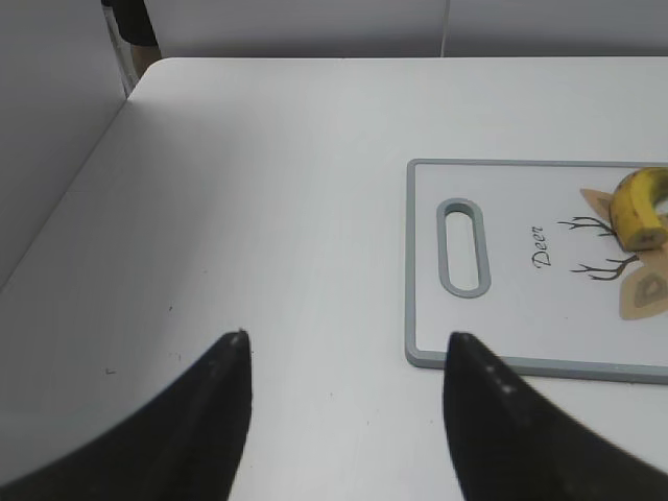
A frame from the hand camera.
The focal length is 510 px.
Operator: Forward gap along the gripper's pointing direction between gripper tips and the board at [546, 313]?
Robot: 9.8 inches
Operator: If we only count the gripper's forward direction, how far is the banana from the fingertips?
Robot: 11.3 inches
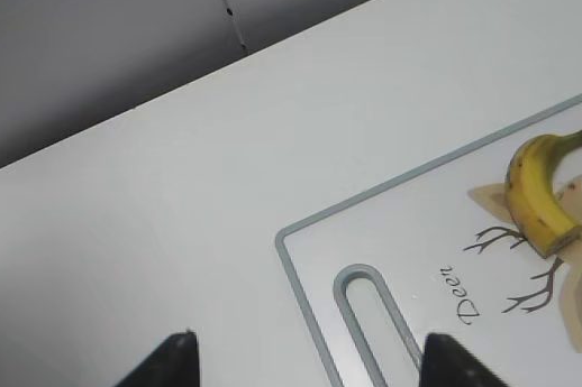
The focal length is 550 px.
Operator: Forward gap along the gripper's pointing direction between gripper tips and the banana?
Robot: 10.4 inches
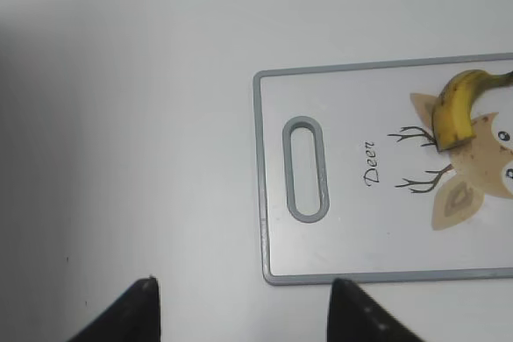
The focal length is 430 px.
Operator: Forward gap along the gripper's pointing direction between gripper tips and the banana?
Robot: 11.6 inches
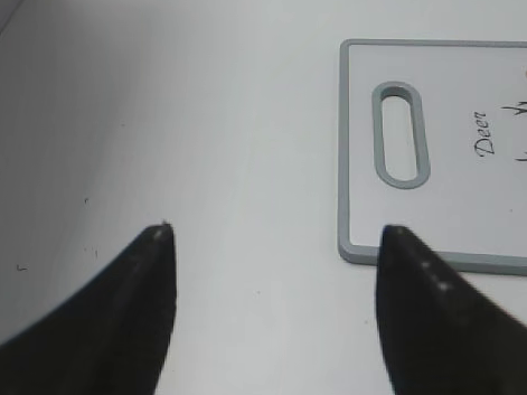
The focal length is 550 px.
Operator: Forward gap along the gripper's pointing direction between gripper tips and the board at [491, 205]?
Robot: 9.8 inches
